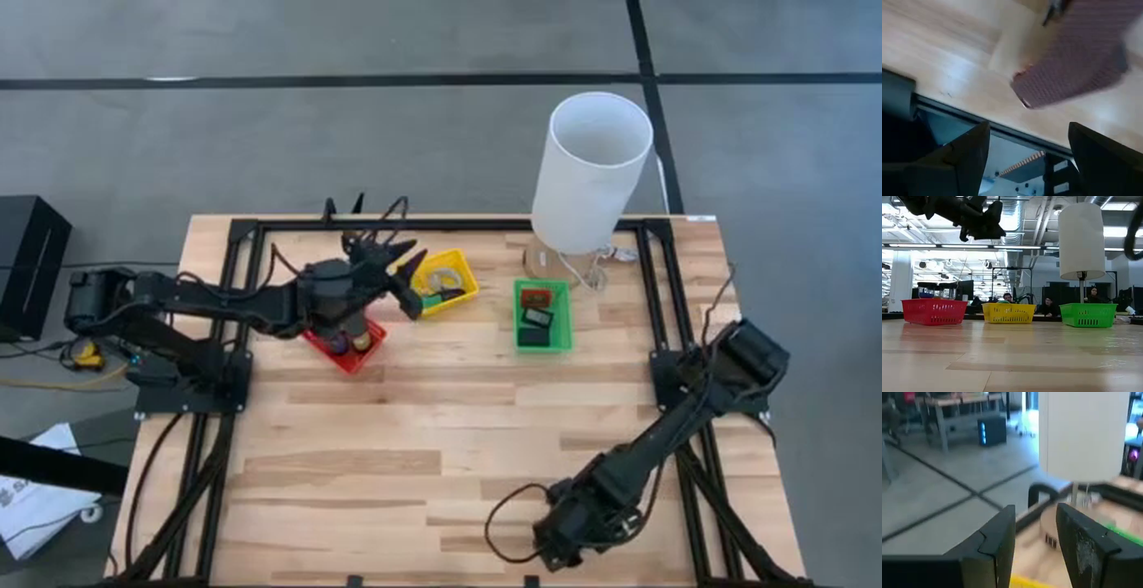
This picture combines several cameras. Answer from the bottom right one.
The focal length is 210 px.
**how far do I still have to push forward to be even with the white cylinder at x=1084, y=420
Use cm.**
22 cm

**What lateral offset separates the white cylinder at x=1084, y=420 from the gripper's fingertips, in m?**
0.09 m to the right

